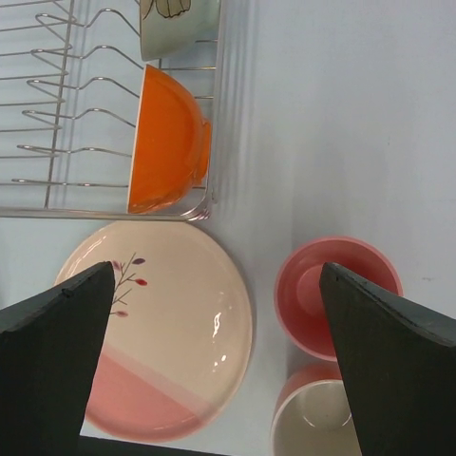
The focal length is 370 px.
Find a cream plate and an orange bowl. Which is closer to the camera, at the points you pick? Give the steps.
Cream plate: at (173, 361), depth ≈ 35.0 cm
Orange bowl: at (171, 152), depth ≈ 25.4 cm
Compare the depths: 25.4 < 35.0
Answer: orange bowl
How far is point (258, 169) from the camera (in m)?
0.36
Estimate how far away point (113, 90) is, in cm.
40.2
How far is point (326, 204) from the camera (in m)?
0.34
